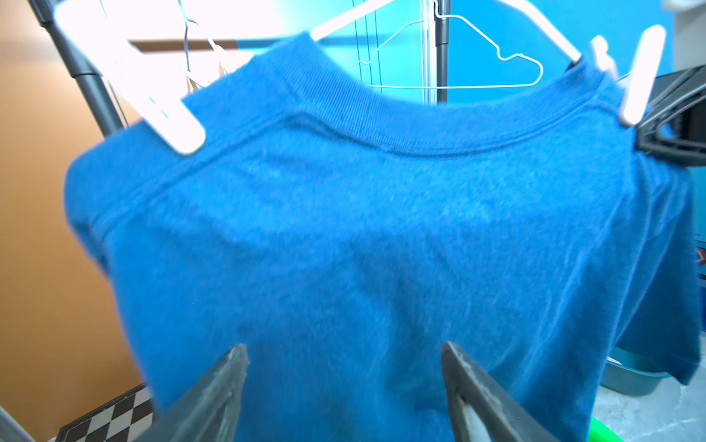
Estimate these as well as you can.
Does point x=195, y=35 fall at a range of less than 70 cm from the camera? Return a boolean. True
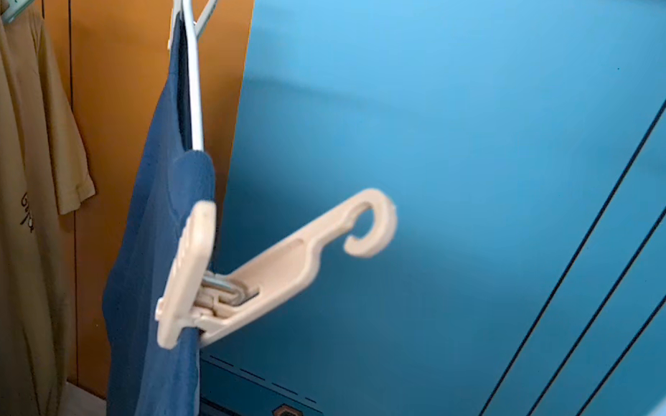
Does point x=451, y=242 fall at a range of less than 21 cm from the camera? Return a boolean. False
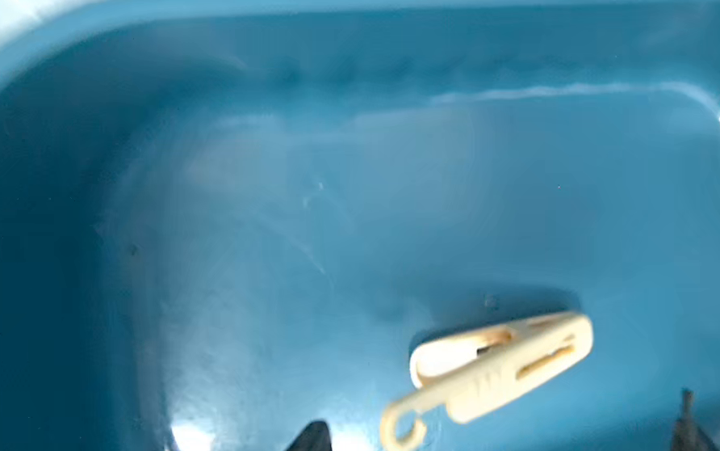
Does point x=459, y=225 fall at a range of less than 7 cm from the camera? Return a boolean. False
